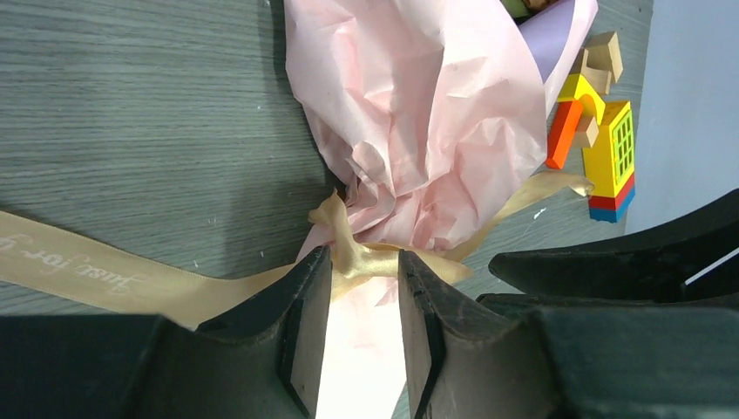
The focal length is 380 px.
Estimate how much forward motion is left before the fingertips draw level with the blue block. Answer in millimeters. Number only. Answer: 216
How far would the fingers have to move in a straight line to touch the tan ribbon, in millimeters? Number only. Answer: 124
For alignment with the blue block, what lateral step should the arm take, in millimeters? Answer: right: 308
